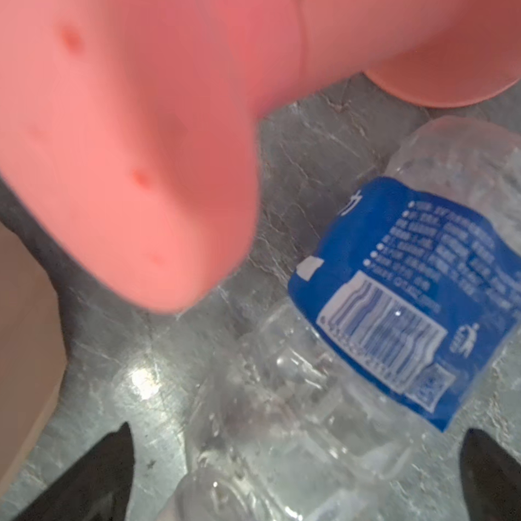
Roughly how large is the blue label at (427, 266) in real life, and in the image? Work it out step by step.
True size: about 4.9 cm
Edges: (356, 370), (468, 208)
Apparent size = sqrt((468 - 356)^2 + (370 - 208)^2) = 197 px
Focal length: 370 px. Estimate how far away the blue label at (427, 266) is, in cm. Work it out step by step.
Distance = focal length * true size / apparent size = 370 * 4.9 / 197 = 9.2 cm
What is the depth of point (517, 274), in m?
0.097
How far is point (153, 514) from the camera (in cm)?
15.7
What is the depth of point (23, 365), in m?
0.114
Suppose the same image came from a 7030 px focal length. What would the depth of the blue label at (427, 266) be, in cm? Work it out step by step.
Distance = focal length * true size / apparent size = 7030 * 4.9 / 197 = 174.9 cm
